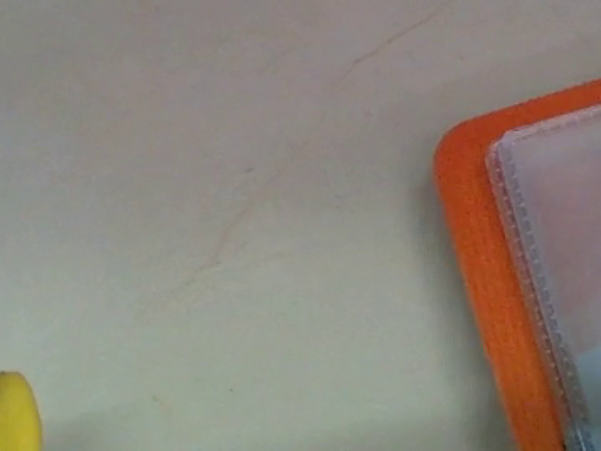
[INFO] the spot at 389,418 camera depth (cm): 11.6
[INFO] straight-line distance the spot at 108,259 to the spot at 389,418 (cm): 5.6
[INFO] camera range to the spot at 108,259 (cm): 11.8
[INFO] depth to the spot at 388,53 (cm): 11.1
